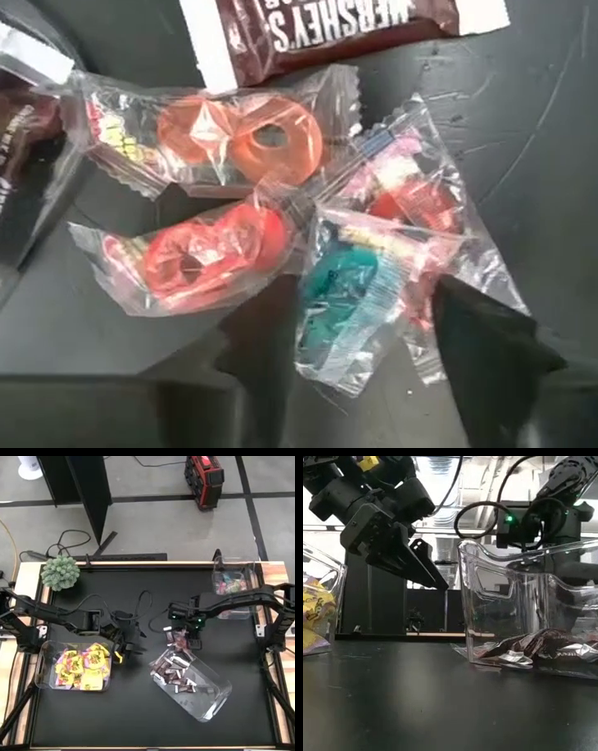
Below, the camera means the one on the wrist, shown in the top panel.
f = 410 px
Question: what in-plane offset gets the end effector aligned with the teal-and-pink packet at (337, 278) in the wrist cam view
Answer: left by 0.7 cm; up by 0.6 cm

